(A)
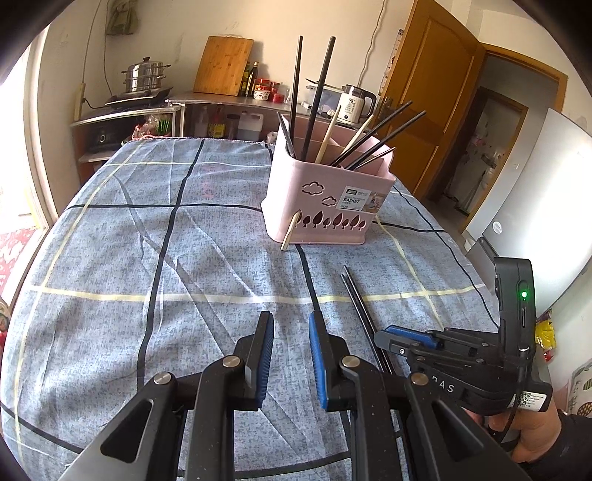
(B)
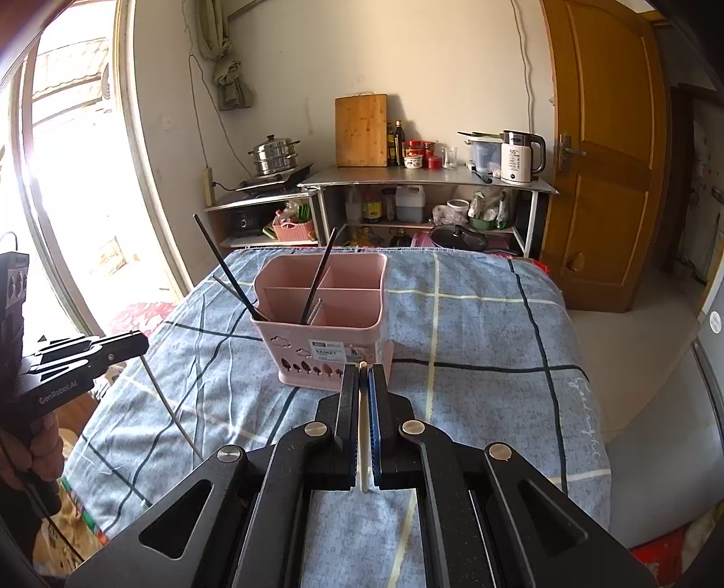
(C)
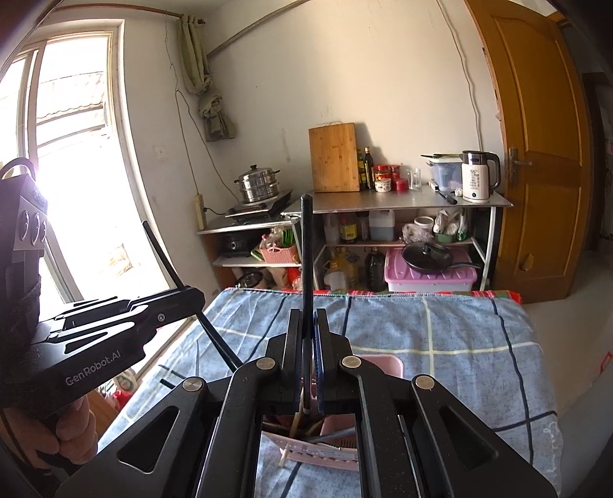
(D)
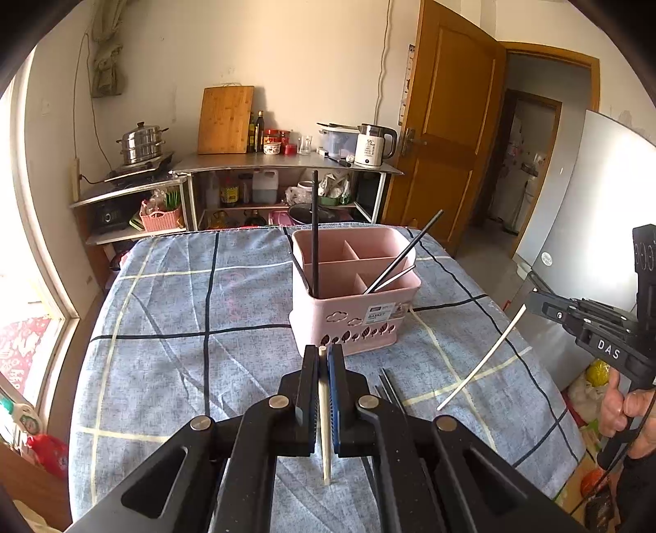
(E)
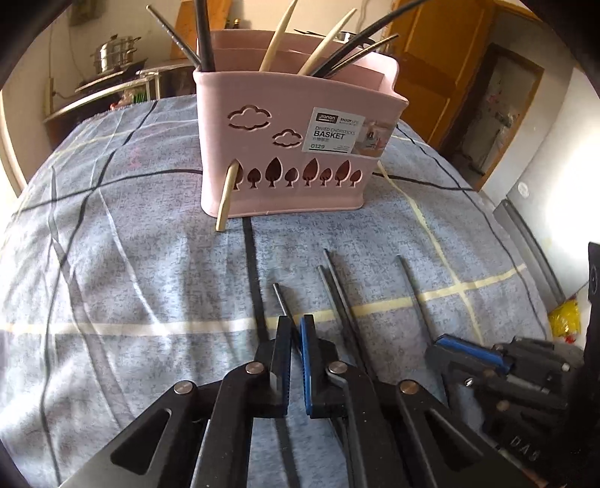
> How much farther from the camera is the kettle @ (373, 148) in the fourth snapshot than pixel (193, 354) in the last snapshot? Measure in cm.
103.5 cm.
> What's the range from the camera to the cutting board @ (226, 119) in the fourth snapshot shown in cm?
116.4 cm.
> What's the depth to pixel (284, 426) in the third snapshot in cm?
21.9 cm.
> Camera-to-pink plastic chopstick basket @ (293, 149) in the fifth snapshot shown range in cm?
14.3 cm.
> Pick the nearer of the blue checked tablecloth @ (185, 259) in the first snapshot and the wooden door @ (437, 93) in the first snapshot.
The blue checked tablecloth.
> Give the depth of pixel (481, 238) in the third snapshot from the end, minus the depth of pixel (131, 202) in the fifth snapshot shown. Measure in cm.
94.9 cm.
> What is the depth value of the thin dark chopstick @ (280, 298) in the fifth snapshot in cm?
13.9 cm.
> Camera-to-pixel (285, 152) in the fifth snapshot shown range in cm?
14.4 cm.
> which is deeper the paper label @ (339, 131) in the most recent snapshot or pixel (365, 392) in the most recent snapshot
The paper label @ (339, 131) in the most recent snapshot.
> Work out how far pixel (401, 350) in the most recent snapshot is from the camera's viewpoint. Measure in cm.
13.3 cm.
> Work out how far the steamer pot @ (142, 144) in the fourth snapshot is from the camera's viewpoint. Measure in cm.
87.9 cm.
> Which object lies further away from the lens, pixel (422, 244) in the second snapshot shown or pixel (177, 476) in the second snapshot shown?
Pixel (422, 244) in the second snapshot shown.
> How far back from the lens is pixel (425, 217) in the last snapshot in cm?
21.7 cm.
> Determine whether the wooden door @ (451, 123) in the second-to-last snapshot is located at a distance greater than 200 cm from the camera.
Nope.
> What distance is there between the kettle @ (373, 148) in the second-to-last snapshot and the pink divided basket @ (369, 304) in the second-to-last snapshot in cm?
114.8 cm.
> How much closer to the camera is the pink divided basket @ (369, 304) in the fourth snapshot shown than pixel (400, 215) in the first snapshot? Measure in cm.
14.7 cm.
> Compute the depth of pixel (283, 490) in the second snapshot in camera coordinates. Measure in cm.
5.2 cm.
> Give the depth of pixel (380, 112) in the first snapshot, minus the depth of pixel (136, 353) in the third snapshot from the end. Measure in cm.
108.6 cm.
